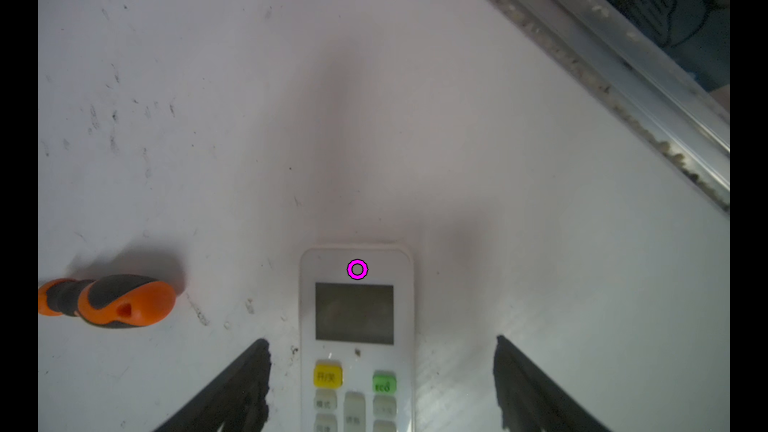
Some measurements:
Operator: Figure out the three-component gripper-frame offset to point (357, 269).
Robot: 1.0 cm to the left; 1.6 cm up; 2.6 cm forward
